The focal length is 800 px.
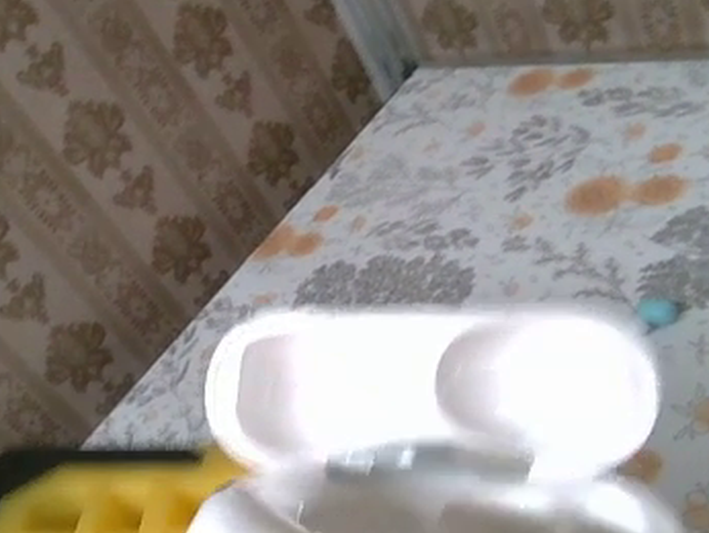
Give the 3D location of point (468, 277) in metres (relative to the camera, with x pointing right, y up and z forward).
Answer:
(0.079, -0.008, 0.582)

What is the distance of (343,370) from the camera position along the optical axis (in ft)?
0.363

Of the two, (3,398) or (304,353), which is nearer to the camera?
(304,353)

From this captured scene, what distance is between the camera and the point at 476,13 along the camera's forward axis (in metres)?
0.808

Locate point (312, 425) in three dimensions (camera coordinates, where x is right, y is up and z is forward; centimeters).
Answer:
(-0.6, -2.2, 11.1)

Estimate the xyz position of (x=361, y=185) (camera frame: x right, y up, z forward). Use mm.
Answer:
(5, 73, 733)

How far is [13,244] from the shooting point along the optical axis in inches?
25.36

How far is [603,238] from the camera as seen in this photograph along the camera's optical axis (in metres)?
0.553

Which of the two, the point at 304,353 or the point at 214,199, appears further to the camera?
the point at 214,199

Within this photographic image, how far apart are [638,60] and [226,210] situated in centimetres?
39.0

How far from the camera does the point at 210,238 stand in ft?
2.572

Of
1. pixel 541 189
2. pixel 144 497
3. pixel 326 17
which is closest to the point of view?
pixel 144 497

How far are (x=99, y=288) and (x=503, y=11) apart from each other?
0.461 meters

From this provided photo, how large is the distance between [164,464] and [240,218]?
685mm

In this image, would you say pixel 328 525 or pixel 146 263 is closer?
pixel 328 525

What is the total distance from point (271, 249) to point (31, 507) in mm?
600

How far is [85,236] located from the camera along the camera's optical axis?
2.262 ft

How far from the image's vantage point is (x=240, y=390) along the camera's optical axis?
0.357ft

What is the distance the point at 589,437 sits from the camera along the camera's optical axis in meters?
0.110

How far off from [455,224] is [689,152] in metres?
0.166

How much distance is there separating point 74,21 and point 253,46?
18.9 centimetres

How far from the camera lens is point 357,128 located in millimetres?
901

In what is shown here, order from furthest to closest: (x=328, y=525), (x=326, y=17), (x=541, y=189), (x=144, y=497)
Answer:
1. (x=326, y=17)
2. (x=541, y=189)
3. (x=144, y=497)
4. (x=328, y=525)
